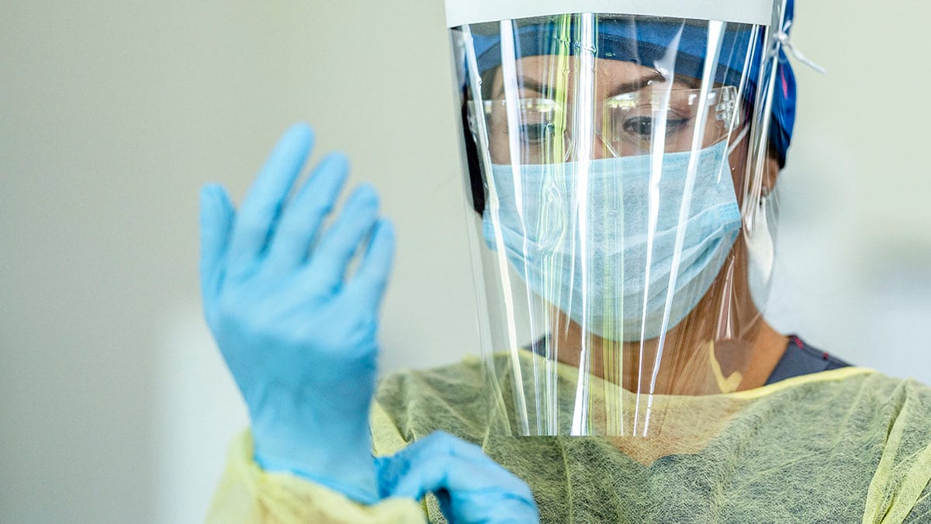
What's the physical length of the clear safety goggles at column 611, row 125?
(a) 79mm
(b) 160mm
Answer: b
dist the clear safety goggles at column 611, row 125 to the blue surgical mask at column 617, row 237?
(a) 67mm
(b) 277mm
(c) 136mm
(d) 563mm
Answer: a
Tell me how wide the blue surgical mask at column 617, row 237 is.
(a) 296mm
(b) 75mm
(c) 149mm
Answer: c
